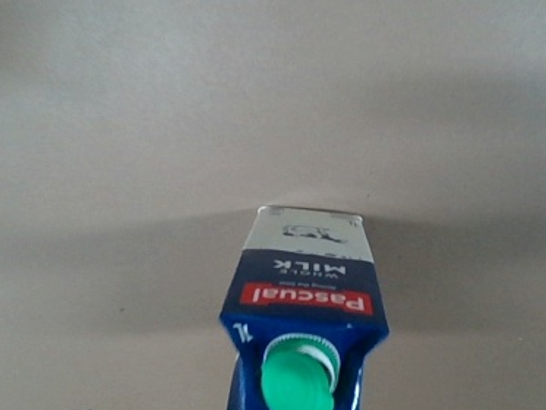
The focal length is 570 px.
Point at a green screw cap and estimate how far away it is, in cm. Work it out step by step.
Pixel: (302, 362)
Opposite edges: (262, 375), (334, 386)
Size in the image = √((334 - 262)² + (386 - 375)²) = 73 px
Physical size ≈ 2.8 cm
Distance from the camera = focal length · physical size / size in the image = 570 · 2.8 / 73 = 21.9 cm
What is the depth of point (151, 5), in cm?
37.5
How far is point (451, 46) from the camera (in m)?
0.380
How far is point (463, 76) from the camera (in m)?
0.385
